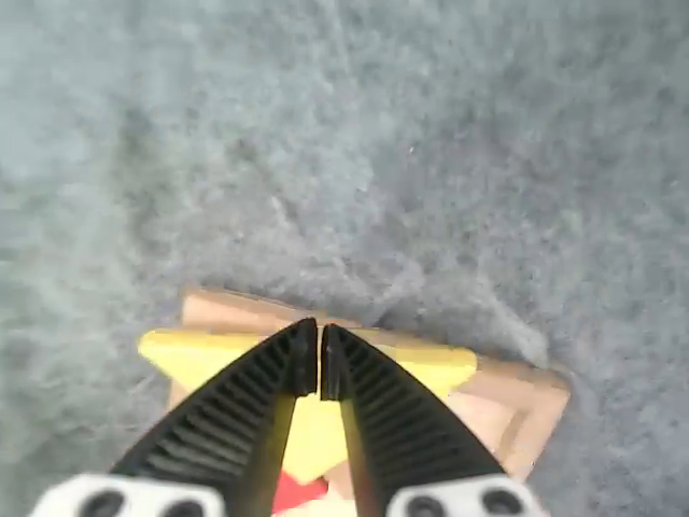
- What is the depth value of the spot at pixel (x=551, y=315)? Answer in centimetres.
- The spot at pixel (x=551, y=315) is at a depth of 15.2 cm.
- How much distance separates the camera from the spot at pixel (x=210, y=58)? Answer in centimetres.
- From where the picture was taken, the spot at pixel (x=210, y=58) is about 12.8 cm away.
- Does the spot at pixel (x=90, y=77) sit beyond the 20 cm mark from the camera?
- No.
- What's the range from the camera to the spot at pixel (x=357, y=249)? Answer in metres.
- The z-distance from the camera to the spot at pixel (x=357, y=249) is 0.146 m.
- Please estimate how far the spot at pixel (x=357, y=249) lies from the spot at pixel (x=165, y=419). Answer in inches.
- distance from the spot at pixel (x=357, y=249) to the spot at pixel (x=165, y=419) is roughly 2.9 in
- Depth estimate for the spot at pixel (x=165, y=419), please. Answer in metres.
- The spot at pixel (x=165, y=419) lies at roughly 0.089 m from the camera.
